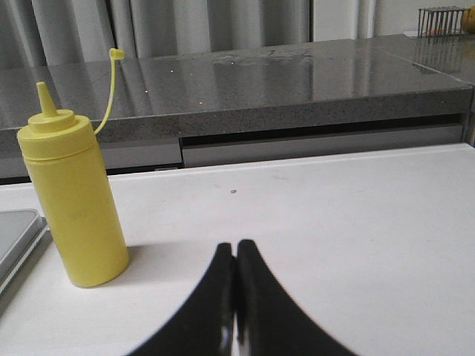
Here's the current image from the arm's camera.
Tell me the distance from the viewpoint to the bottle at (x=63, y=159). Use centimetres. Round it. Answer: The camera is 31 centimetres from the bottle at (x=63, y=159).
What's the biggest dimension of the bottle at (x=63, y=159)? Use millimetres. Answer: My estimate is 199 millimetres.
